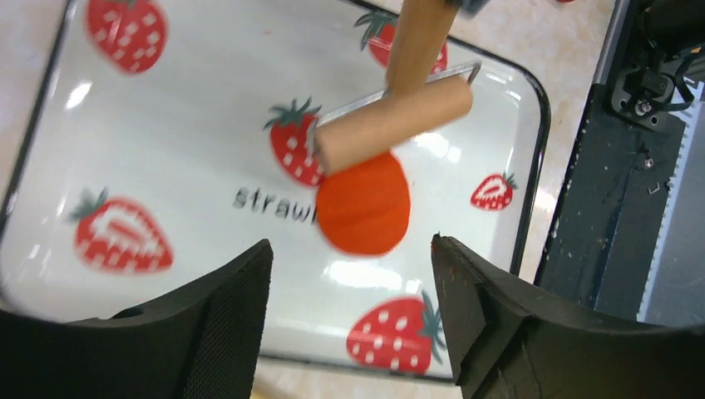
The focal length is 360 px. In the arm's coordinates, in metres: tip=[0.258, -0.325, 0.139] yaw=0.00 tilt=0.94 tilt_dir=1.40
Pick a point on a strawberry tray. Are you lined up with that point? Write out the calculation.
Strawberry tray: at (157, 182)
Spot straight below the gripper: (321, 232)
Error right in the picture ≈ -0.112 m
Error up in the picture ≈ 0.035 m
Picture right, in the arm's axes = (cos(yaw), sin(yaw)) = (cos(0.00), sin(0.00)) = (1.000, 0.000)
Picture up, in the arm's axes = (-sin(yaw), cos(yaw)) = (0.000, 1.000)
Move = error right × picture right + error up × picture up = -0.112 × (1.000, 0.000) + 0.035 × (0.000, 1.000) = (-0.112, 0.035) m
Target = tip + move = (0.258, -0.325) + (-0.112, 0.035) = (0.146, -0.290) m
Distance to move = √((-0.112)² + 0.035²) = 0.117 m
Lined up (within 0.02 m)? 0.117 ≥ 0.02, so no
